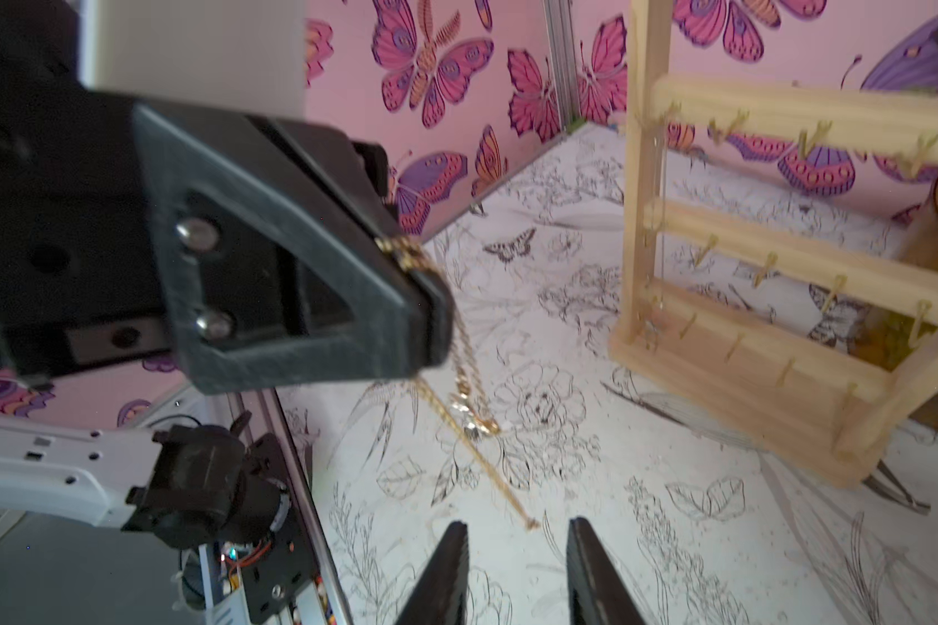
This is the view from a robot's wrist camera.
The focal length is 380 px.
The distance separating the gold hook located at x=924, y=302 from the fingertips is two hundred seventy millimetres.
